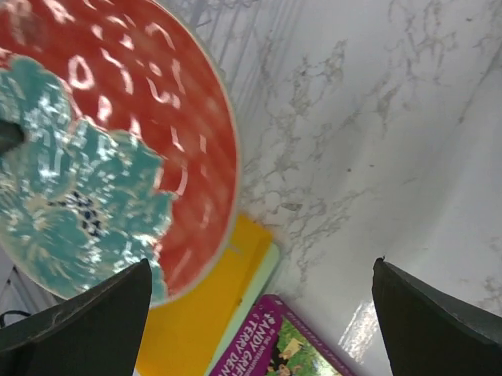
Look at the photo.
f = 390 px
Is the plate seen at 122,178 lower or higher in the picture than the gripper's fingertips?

Higher

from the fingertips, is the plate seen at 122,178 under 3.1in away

No

